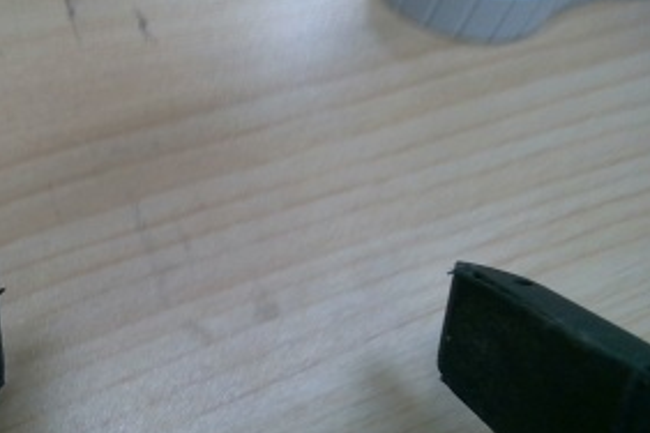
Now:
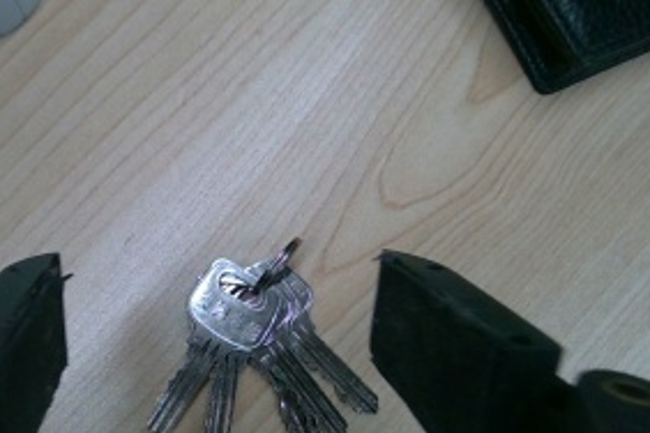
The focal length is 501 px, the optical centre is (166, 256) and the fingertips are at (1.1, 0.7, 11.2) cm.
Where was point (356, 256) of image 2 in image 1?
out of view
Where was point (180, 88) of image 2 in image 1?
out of view
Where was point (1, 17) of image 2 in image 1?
[509, 21]
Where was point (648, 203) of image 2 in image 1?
out of view
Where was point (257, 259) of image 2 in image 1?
out of view
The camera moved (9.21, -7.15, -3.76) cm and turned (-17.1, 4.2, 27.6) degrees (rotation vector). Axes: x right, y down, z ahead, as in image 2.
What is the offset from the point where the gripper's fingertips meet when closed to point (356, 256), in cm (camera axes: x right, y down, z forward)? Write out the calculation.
Same point in image 1: out of view, so can't triangulate
Depth by eye ≈ 14.4 cm
Right of the camera = (x - centre x) × depth / focal length = (356 - 166) × 14.4 / 501 = 5.5 cm
Down from the camera = (y - centre y) × depth / focal length = (256 - 256) × 14.4 / 501 = 0.0 cm
Offset = (right, down, depth) - fingertips = (5.5, 0.0, 14.4) - (1.1, 0.7, 11.2) = (4.4, -0.7, 3.2) cm
Between the fingers? no
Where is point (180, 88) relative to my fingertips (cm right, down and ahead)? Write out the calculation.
Same point in image 1: out of view, so can't triangulate
Depth by eye ≈ 15.7 cm
Right of the camera = (x - centre x) × depth / focal length = (180 - 166) × 15.7 / 501 = 0.4 cm
Down from the camera = (y - centre y) × depth / focal length = (88 - 256) × 15.7 / 501 = -5.3 cm
Offset = (right, down, depth) - fingertips = (0.4, -5.3, 15.7) - (1.1, 0.7, 11.2) = (-0.7, -6.0, 4.5) cm
Between the fingers? no
